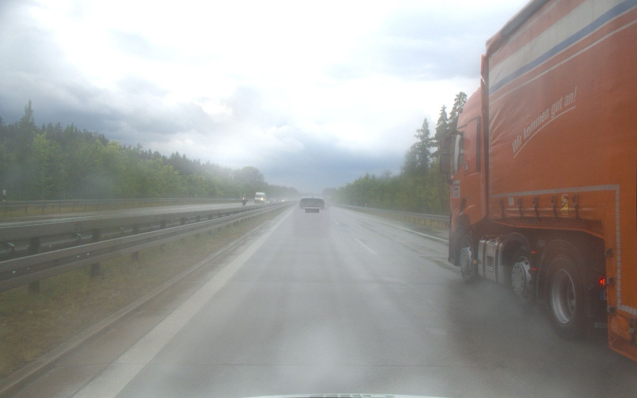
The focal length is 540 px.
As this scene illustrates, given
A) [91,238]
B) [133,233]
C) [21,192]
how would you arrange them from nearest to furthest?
[91,238] → [133,233] → [21,192]

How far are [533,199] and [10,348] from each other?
20.1ft

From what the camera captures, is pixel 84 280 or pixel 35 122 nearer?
pixel 84 280

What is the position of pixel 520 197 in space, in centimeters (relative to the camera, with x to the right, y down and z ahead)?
(270, 3, 734)

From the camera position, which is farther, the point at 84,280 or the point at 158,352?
the point at 84,280

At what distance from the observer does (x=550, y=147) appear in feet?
21.5

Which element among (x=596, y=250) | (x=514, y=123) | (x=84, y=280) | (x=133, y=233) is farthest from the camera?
(x=133, y=233)

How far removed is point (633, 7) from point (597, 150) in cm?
134

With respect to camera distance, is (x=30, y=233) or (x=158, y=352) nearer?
(x=158, y=352)

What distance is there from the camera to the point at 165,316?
6609 millimetres

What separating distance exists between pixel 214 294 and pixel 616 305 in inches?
225

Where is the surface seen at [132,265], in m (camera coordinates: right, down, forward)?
(-3.71, 1.28, 10.40)

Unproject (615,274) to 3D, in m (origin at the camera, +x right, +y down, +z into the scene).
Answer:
(2.82, 0.73, 5.18)

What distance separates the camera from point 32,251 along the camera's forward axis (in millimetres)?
7284

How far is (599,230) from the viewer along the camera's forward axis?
221 inches

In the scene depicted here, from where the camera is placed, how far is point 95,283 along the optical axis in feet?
26.8

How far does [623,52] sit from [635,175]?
116 cm

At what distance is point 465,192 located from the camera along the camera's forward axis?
394 inches

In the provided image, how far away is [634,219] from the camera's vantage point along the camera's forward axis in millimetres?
4867

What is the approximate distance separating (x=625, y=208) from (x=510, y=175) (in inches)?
109

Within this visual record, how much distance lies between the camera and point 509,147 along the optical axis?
305 inches

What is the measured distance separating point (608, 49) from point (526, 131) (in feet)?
6.64

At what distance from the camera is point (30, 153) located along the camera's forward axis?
35674 mm
